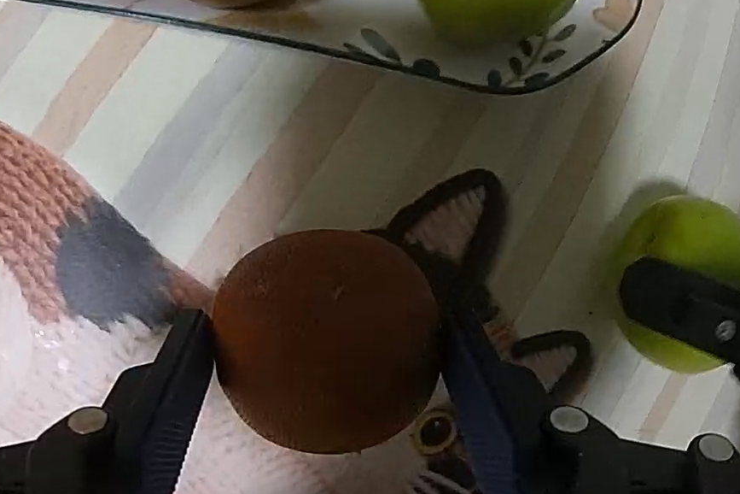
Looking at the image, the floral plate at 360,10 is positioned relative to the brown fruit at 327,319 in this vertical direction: up.
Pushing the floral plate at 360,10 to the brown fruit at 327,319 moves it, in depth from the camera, closer
